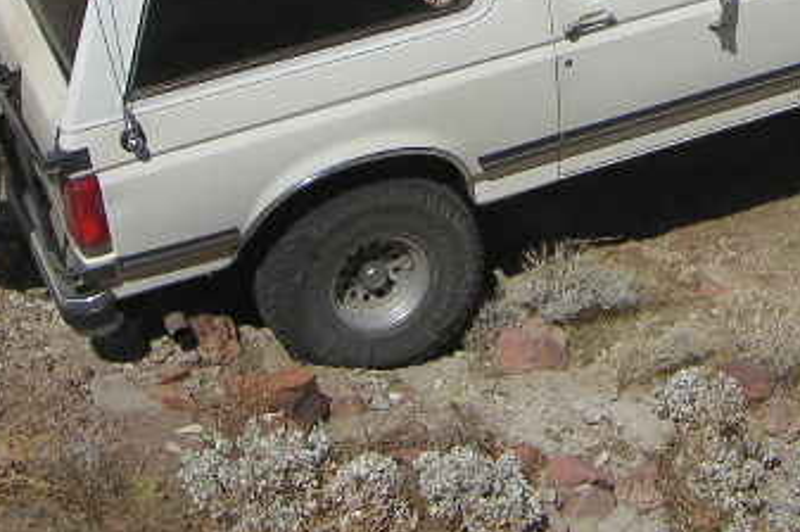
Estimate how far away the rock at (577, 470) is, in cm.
702.0
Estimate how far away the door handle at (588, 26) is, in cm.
738.4
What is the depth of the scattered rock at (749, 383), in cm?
755.9
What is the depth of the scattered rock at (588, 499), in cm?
708.8
